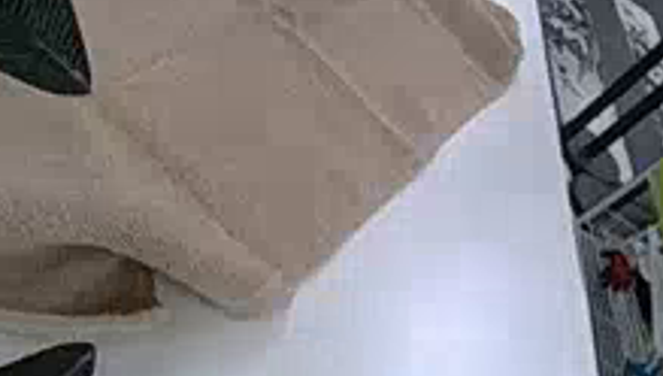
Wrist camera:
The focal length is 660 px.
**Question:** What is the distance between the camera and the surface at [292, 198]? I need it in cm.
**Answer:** It's 41.9 centimeters away.

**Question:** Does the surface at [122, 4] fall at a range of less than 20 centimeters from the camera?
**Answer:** No.

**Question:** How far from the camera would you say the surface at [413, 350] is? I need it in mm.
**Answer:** About 396 millimeters.

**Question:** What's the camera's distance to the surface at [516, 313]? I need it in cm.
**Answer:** Roughly 46.8 centimeters from the viewpoint.

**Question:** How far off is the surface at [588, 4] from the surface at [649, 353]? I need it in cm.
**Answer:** The distance is about 275.1 centimeters.

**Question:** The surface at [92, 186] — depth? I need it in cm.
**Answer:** Its depth is about 32.8 centimeters.

